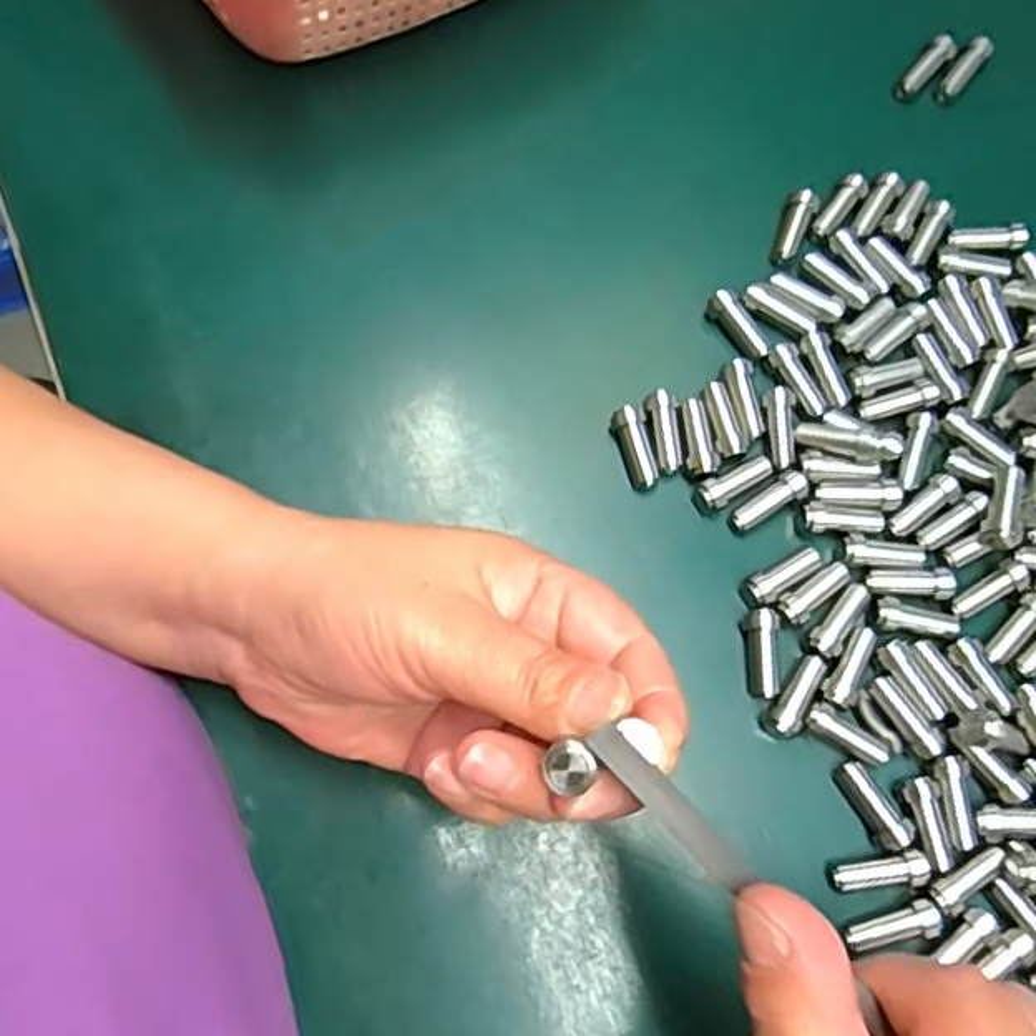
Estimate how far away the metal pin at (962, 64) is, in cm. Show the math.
Opposite edges: (989, 38), (939, 100)
Actual size ≈ 3.0 cm
Size in pixels = √((989 - 939)² + (100 - 38)²) = 80 px
Focal length ≈ 950 px
Depth = focal length × actual size / size in pixels = 950 × 3.0 / 80 = 35.6 cm
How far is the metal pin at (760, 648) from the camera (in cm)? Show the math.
Opposite edges: (760, 607), (760, 699)
Actual size ≈ 2.8 cm
Size in pixels = 699 - 607 = 92 px
Depth = focal length × actual size / size in pixels = 950 × 2.8 / 92 = 28.9 cm
